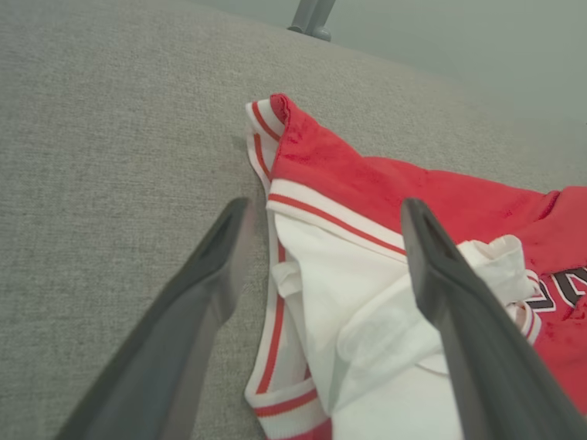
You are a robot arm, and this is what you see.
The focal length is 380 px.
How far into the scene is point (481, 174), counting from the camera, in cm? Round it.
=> 30 cm.
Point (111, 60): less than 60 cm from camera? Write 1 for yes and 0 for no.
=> 1
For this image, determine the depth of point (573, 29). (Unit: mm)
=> 785 mm.
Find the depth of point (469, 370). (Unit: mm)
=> 66 mm.
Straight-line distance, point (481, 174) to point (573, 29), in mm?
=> 802 mm.
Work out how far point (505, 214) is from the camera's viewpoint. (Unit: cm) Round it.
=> 26 cm.
